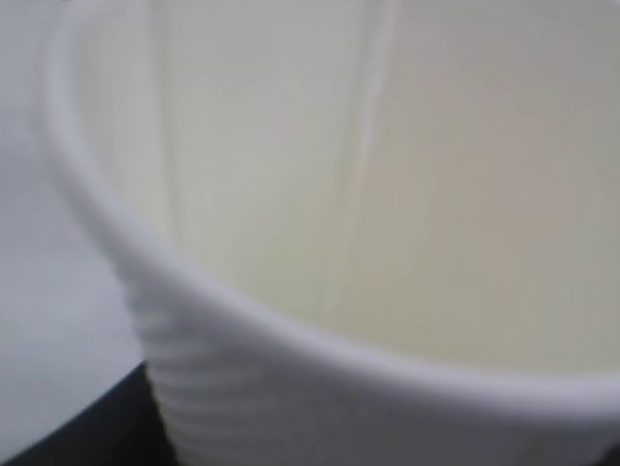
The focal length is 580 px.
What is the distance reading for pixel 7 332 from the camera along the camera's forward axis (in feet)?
0.829

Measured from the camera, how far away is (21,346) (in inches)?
9.87

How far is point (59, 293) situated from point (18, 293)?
0.017 meters

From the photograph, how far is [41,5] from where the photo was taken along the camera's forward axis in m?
0.465

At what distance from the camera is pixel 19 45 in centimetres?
42.2

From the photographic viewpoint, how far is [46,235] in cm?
29.8

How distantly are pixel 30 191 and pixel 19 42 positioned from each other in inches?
6.50

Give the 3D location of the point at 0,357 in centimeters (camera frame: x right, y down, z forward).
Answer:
(-12.6, 5.1, 24.4)

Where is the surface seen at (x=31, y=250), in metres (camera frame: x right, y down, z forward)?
(-0.134, 0.008, 0.288)

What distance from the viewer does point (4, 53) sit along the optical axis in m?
0.410

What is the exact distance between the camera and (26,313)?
0.262 m

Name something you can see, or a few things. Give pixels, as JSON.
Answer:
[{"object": "cup", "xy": [368, 200]}]

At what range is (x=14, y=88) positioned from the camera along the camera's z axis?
0.383 metres
